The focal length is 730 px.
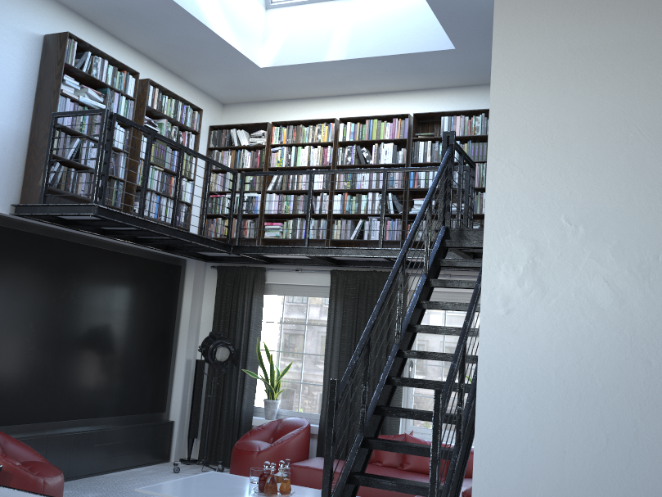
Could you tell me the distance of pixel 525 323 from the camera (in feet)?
10.0

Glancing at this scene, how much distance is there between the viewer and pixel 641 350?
2863mm

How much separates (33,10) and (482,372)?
18.0ft

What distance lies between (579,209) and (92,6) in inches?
216

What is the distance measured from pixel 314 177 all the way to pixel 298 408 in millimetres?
2713

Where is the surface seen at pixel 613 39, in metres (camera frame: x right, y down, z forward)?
(1.20, -0.89, 3.08)

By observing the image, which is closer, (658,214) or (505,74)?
(658,214)

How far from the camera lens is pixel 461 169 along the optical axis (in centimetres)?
651

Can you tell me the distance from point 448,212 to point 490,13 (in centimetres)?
190

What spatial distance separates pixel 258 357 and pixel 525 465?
5717 mm

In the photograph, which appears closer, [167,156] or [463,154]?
[463,154]

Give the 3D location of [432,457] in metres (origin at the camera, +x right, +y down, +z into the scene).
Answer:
(0.49, 1.01, 3.56)

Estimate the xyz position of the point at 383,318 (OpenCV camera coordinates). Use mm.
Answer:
(577, 766, 8037)

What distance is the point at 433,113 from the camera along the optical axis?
26.3ft

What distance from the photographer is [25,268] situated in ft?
21.9

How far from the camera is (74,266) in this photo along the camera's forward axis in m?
7.25

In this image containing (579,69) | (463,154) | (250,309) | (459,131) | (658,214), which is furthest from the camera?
(250,309)

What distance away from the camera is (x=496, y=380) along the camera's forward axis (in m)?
3.06

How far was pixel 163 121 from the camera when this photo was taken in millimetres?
7910

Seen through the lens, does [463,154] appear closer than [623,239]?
No

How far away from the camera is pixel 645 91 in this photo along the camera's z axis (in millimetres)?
2998

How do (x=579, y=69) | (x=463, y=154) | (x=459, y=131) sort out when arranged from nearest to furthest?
(x=579, y=69)
(x=463, y=154)
(x=459, y=131)

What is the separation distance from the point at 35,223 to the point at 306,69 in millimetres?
3310
